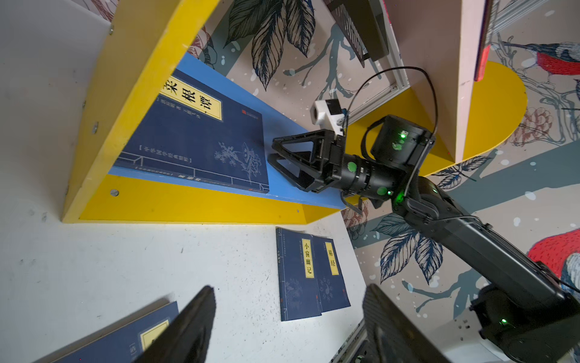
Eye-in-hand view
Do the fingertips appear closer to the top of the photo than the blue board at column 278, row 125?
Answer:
No.
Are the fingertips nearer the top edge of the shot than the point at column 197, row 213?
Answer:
No.
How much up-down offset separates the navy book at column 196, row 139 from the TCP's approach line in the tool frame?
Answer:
To line the gripper up with the navy book at column 196, row 139 in its own frame, it must move 1.7cm up.
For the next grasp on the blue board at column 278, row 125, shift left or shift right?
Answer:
Compared with the jaws, the blue board at column 278, row 125 is off to the left.
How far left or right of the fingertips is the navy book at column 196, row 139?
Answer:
For the fingers to line up with the navy book at column 196, row 139, the hand should shift 10.6cm left.
